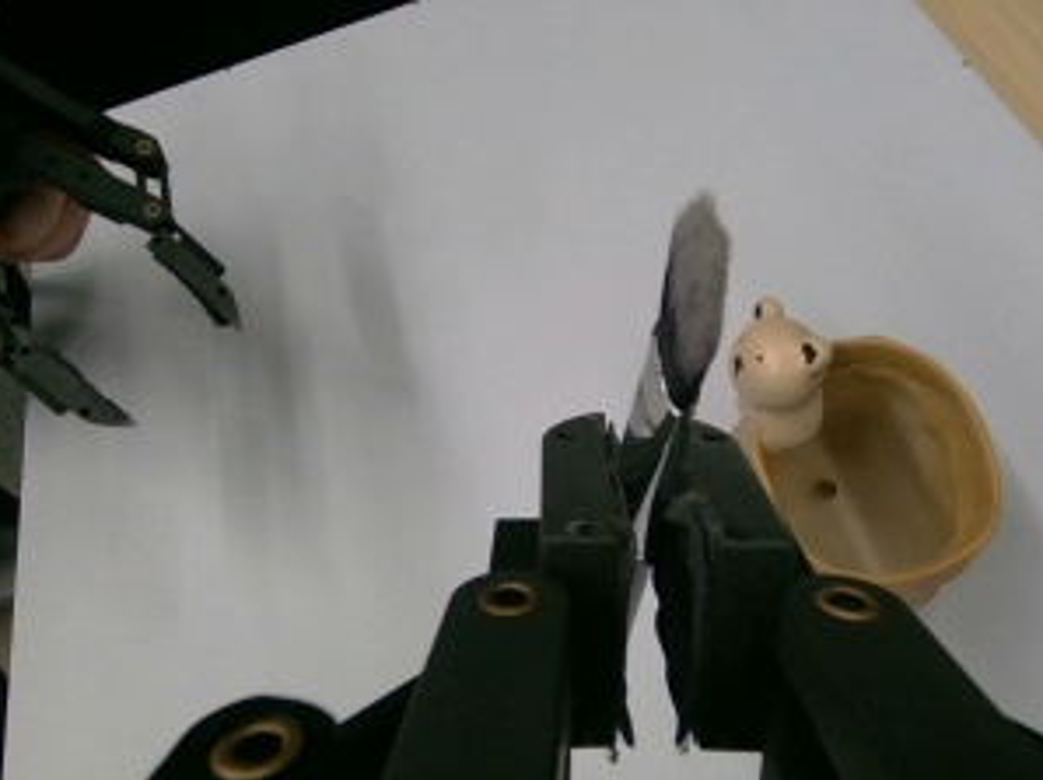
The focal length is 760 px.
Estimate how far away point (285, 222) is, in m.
0.41
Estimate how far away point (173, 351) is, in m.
0.38
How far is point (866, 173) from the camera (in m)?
0.36
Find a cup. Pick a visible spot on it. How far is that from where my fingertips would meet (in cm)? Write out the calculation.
Where the fingertips would meet: pixel (615, 464), depth ~ 11.2 cm
Cup: pixel (880, 466), depth ~ 27.5 cm
Forward = object depth - fingertip depth = 27.5 - 11.2 = 16.3 cm
Right of the fingertips ~ 10.9 cm
Down from the fingertips ~ 1.1 cm
Total distance = sqrt(forward**2 + right**2 + down**2) = sqrt(16.3**2 + 10.9**2 + 1.1**2) = 19.6 cm
